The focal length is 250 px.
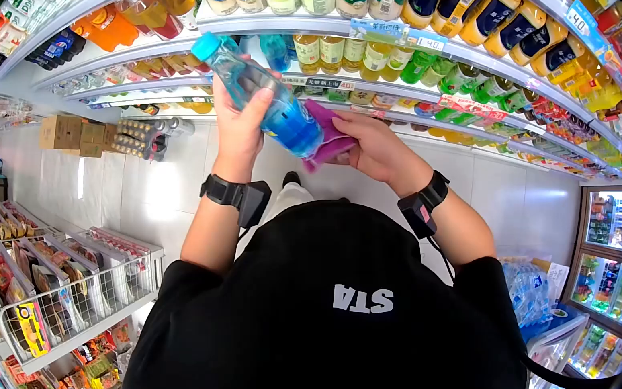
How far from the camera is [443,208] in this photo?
322 mm

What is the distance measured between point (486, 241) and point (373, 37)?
1.372 ft

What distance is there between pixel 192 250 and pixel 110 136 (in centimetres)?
144.3

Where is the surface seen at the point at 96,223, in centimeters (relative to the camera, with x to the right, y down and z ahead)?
(-167.8, 26.2, 139.2)

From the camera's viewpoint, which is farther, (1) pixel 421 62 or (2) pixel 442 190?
(1) pixel 421 62

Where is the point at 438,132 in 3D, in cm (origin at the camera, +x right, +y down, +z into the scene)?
(66.9, -31.3, 113.5)

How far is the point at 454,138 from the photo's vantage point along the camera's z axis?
114.0cm

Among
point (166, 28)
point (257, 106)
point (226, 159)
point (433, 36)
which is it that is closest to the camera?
point (257, 106)

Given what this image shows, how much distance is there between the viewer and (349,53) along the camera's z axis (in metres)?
0.533

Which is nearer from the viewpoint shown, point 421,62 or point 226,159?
point 226,159

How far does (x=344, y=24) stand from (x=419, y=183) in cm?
32.0

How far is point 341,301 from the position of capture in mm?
195

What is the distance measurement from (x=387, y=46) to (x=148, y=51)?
652 mm

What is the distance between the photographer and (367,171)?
0.362 meters

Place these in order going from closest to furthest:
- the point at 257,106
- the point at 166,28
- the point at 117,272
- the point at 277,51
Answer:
the point at 257,106 < the point at 166,28 < the point at 277,51 < the point at 117,272

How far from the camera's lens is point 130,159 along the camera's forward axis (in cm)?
140.7

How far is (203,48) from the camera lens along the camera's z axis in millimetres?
200

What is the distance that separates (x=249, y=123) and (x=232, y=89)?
45 millimetres

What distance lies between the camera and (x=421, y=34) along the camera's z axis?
36.5 centimetres

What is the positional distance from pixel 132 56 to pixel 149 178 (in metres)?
1.126

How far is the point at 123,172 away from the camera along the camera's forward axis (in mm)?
1410

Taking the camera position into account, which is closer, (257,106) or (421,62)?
(257,106)

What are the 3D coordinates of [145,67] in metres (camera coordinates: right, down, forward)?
(-0.544, -0.415, 0.598)
